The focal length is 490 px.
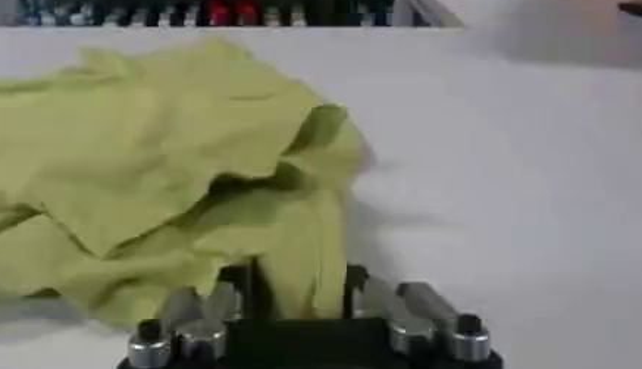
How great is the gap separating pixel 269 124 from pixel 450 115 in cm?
14.6

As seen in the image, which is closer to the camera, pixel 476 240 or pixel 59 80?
pixel 476 240

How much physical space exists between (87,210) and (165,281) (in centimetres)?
6.9

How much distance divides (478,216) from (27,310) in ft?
0.77

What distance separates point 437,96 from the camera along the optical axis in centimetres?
41.8

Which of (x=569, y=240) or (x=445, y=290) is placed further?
(x=569, y=240)

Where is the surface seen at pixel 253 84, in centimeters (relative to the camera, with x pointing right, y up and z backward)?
(-5.8, 8.5, -40.8)

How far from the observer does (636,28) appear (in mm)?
611

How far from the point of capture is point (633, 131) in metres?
0.38

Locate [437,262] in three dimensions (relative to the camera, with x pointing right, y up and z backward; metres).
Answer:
(0.058, -0.039, -0.251)

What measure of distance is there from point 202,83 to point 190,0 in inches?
43.33

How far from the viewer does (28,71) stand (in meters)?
0.43

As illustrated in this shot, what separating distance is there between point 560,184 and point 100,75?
1.200 ft

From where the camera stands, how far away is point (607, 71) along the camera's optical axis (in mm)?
487

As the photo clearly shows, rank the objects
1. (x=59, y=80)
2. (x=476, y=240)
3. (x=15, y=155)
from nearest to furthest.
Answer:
(x=476, y=240) → (x=15, y=155) → (x=59, y=80)

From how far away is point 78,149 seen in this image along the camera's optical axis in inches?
12.01

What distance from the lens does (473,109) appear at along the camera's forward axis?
1.318ft

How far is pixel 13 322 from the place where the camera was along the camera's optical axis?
0.20 metres

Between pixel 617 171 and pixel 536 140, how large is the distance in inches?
2.13

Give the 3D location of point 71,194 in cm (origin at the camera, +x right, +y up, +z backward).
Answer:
(-14.1, -0.6, -26.2)

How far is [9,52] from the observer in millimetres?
468

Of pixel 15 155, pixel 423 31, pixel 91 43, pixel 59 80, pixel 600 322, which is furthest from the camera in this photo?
pixel 423 31

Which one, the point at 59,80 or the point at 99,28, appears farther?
the point at 99,28
